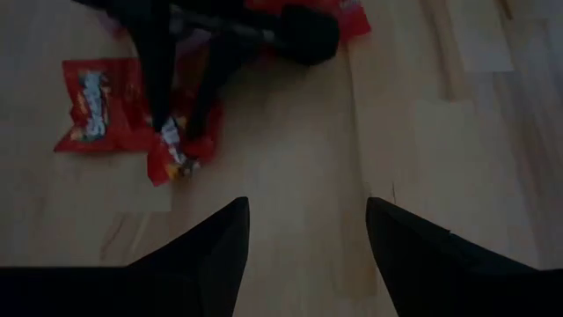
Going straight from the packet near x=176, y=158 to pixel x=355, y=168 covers 0.128 meters.
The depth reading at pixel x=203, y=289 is 0.060 meters.
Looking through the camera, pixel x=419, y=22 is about 0.245 meters away.
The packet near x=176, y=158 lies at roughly 0.198 meters from the camera.
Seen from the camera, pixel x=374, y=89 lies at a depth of 0.227 meters.
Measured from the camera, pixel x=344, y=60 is 0.235 meters away.
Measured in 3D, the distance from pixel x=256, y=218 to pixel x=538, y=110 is 0.231 meters.
